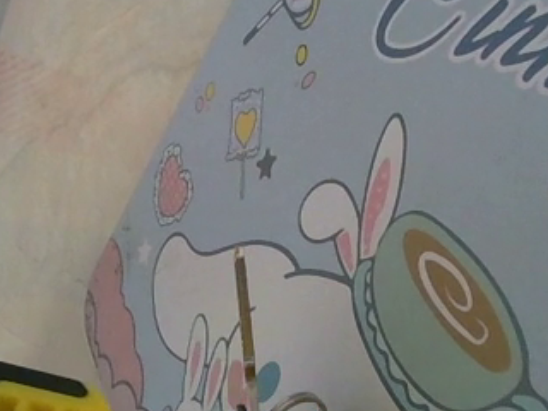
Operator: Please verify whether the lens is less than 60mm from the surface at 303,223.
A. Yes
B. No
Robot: B
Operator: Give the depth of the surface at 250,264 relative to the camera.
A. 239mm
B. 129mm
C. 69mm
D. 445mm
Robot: B
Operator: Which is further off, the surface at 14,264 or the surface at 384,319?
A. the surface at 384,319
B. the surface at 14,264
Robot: B
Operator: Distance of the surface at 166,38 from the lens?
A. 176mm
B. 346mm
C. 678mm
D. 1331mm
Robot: B
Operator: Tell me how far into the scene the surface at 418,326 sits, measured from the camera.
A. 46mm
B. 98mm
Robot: B
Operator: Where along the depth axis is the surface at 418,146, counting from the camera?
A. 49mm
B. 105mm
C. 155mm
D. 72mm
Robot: B
